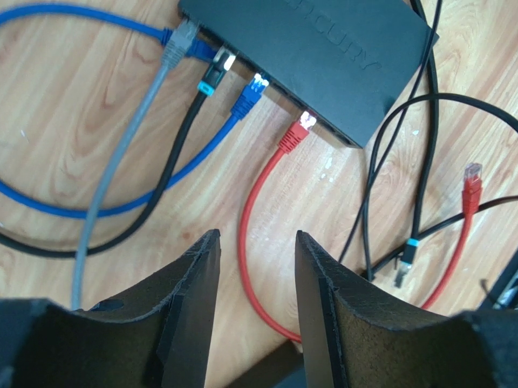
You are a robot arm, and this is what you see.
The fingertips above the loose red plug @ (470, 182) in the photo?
no
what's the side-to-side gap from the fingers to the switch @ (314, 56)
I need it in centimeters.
right: 4
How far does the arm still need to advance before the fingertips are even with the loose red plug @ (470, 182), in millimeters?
113
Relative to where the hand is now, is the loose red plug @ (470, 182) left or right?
right
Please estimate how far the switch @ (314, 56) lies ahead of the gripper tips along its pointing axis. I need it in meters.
0.15
